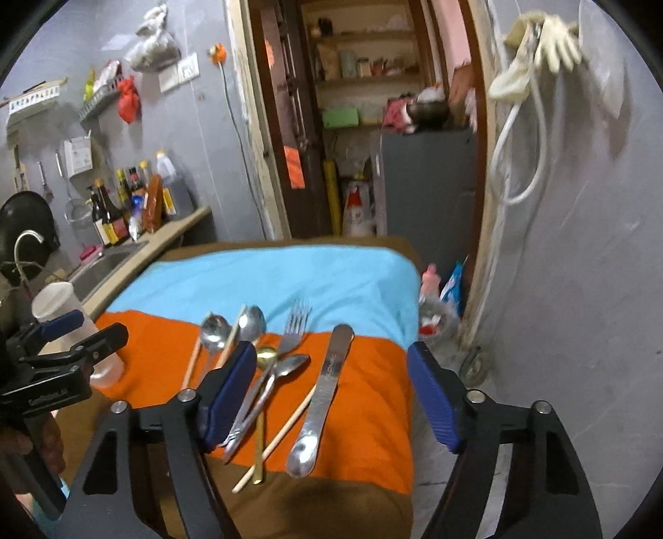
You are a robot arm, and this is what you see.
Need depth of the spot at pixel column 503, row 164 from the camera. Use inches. 21.7 in
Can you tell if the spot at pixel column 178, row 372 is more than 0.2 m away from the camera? Yes
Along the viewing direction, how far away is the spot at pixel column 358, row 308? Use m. 0.288 m
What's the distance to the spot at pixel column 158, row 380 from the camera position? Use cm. 23.1 cm
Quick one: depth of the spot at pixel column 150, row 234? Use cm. 69.6 cm
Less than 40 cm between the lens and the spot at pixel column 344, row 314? Yes
